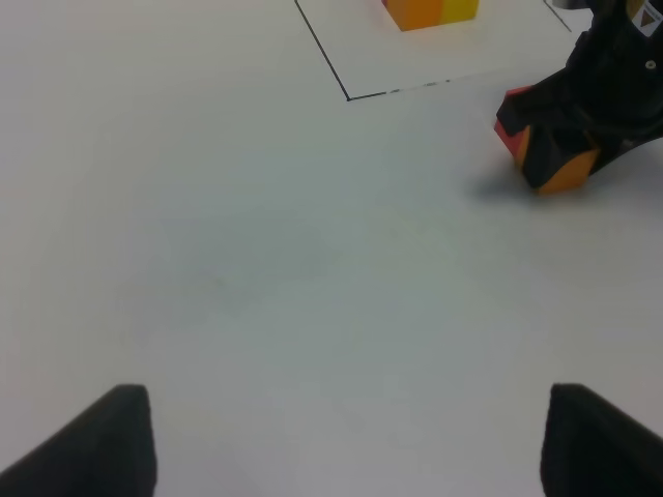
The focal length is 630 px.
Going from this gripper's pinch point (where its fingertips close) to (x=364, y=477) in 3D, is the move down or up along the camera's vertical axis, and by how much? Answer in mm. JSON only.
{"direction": "down", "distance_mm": 93}

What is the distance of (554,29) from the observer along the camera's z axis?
0.609 m

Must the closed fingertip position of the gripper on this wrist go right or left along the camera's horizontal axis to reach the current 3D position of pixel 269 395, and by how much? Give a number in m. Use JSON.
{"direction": "left", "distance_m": 0.043}

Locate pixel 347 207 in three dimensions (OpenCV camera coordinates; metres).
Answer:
(0.008, -0.033, 0.463)

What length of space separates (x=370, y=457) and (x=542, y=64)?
1.308 feet

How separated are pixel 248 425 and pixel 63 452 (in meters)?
0.276

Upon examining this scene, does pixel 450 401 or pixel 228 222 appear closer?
pixel 450 401

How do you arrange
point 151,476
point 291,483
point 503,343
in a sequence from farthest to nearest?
point 503,343, point 291,483, point 151,476

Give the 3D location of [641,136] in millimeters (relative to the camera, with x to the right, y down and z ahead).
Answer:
(192, -74, 401)

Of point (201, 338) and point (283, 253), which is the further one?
point (283, 253)

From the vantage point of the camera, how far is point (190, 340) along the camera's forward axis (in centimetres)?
39.2

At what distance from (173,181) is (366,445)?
9.60 inches

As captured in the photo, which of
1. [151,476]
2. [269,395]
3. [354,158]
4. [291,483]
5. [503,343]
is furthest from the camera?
[354,158]

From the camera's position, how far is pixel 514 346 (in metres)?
0.397

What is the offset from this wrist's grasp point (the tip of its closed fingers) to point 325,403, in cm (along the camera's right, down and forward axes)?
(-1.0, 5.8, 24.6)

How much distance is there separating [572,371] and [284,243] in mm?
204

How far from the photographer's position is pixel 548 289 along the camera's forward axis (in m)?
0.424

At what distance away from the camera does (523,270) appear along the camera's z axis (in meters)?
0.433

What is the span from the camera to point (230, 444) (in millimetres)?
353

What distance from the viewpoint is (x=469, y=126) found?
52.1 centimetres

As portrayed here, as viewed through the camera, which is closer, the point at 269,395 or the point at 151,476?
the point at 151,476

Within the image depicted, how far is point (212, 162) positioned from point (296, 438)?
0.755 feet

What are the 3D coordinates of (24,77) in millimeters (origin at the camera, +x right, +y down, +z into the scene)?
(-266, -149, 539)

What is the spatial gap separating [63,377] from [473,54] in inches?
17.20

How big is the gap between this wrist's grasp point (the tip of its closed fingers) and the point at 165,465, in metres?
0.256

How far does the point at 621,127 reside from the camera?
390 millimetres

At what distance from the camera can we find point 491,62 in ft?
1.885
